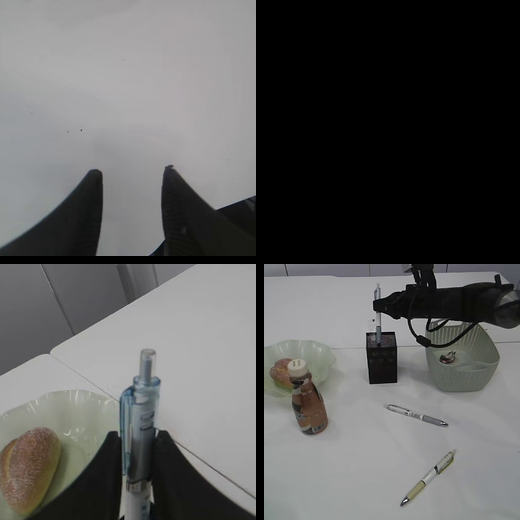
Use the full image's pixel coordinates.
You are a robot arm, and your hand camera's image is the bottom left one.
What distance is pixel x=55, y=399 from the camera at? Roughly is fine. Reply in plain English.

Maybe 43cm.

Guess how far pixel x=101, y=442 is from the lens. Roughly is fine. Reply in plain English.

Looks like 38cm.

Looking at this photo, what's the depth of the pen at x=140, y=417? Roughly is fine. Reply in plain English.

The pen at x=140, y=417 sits about 11cm away.

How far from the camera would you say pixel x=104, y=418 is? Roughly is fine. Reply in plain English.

The depth is 38cm.

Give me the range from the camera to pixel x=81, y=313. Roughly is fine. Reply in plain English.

Its depth is about 119cm.

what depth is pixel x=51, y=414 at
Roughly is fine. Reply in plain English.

Approximately 43cm.

